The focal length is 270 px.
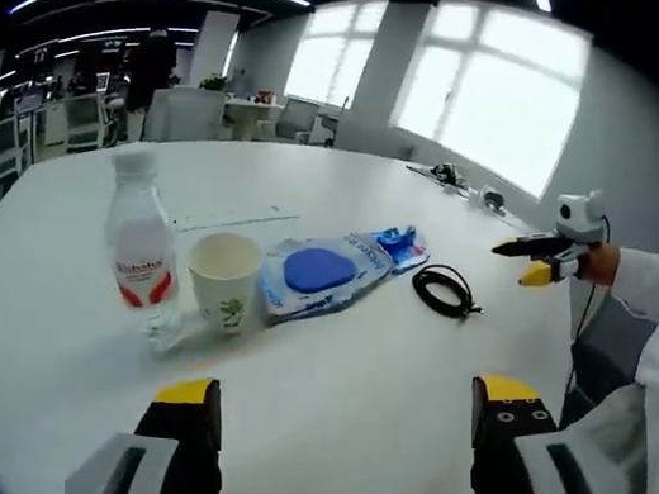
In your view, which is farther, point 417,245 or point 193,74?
point 193,74

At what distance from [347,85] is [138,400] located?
3652mm

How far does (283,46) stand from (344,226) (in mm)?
5013

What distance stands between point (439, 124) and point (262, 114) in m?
2.13

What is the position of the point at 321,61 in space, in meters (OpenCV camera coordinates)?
(-0.166, -2.759, 3.270)

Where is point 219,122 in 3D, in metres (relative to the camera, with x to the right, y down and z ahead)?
(-0.631, -0.718, 1.320)

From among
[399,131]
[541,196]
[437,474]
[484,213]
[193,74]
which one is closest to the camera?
[437,474]

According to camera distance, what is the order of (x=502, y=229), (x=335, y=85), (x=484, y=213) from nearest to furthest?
1. (x=502, y=229)
2. (x=484, y=213)
3. (x=335, y=85)

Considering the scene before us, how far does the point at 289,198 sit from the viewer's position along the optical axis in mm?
567

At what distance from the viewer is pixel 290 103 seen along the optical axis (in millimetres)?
2824

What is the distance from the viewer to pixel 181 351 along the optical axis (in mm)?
209

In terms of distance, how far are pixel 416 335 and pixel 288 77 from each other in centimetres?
471.9

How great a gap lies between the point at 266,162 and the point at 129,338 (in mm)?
654

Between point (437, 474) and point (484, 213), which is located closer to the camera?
point (437, 474)

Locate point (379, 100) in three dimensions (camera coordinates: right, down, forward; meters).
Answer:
(0.538, -1.666, 2.666)

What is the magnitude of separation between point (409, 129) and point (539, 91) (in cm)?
139.7

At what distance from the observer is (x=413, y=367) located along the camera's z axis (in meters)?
0.26

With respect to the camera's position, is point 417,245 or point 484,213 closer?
point 417,245

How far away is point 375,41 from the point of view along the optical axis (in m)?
2.52

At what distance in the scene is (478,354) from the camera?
30.5 centimetres

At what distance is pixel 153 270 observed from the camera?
0.16m

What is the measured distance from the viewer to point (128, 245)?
13.9cm

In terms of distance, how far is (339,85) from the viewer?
3124 millimetres
